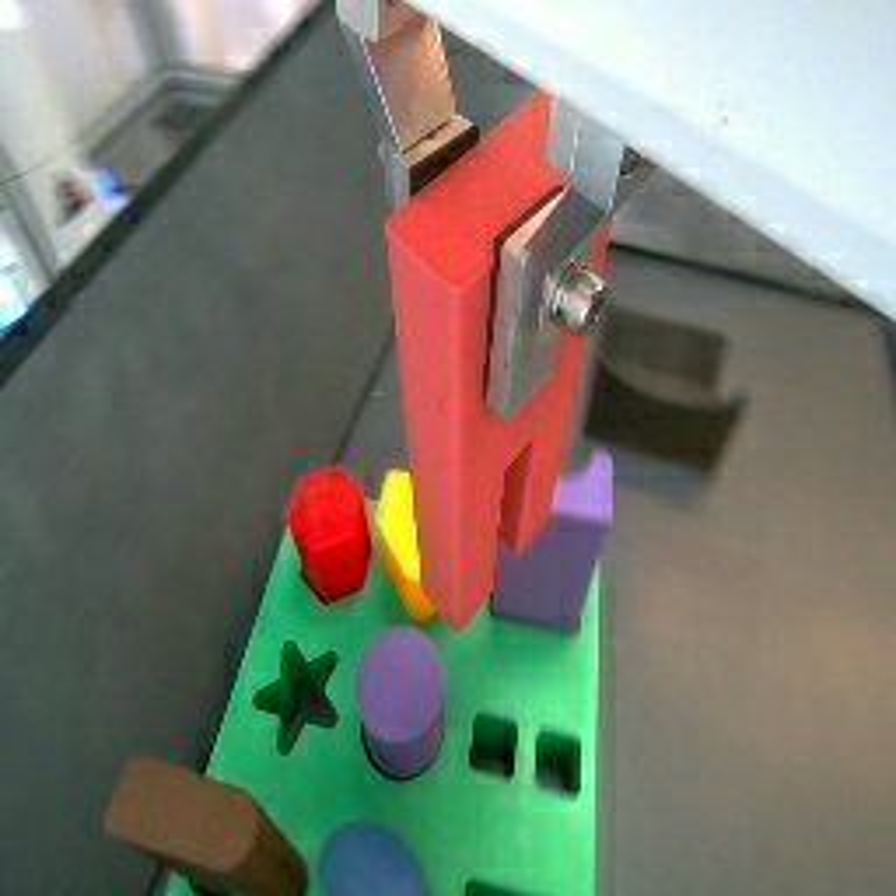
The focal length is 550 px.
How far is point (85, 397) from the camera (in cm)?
36.2
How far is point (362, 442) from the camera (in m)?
0.514
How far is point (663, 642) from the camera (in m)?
0.414
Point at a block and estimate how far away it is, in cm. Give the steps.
Position in the image: (547, 586)
Edges: (530, 622), (574, 474)
Apparent span = sqrt((574 - 530)^2 + (622 - 474)^2) = 154 px
Actual span ≈ 9.7 cm
Distance from the camera = focal length * actual span / apparent span = 550 * 9.7 / 154 = 34.6 cm
